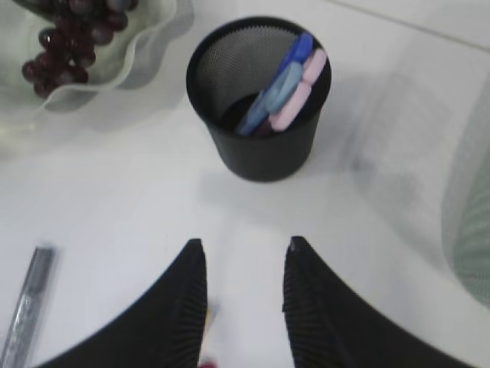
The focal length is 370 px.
In the direction the fingers point, how far is the pen holder at (259, 100) ahead of the jaws?
14.1 centimeters
To line the hand up with the pen holder at (259, 100), how far left or right, and how far up or down?
right: 1.4 centimeters, then up: 1.3 centimeters
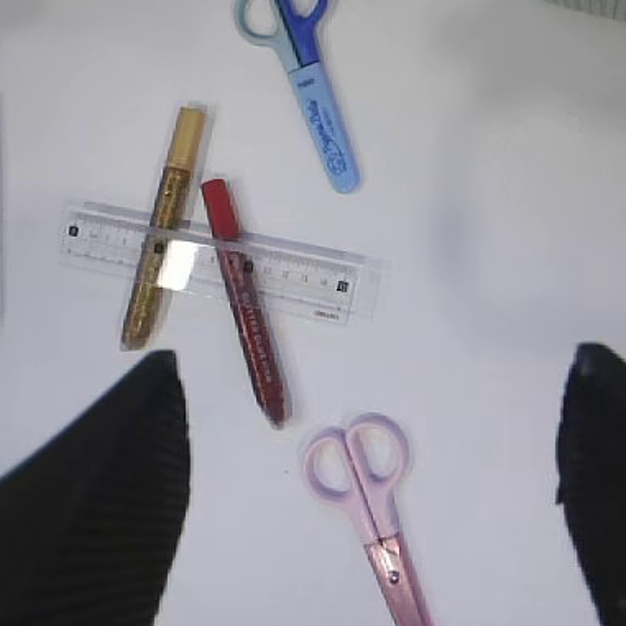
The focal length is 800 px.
In the direction the fingers point, how far is the ruler at (209, 263) ahead of the jaws?
27.0 centimeters
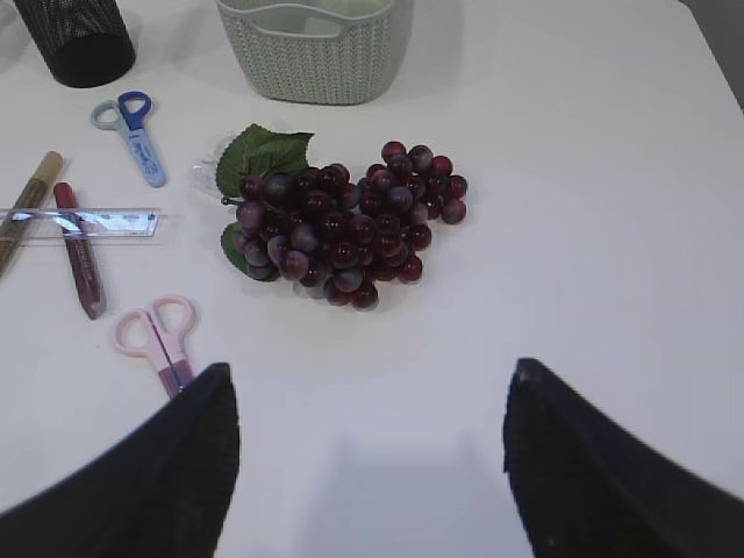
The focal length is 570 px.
In the direction the fingers point, how far is the pink scissors at (157, 337) ahead of the jaws?
22.0 centimeters
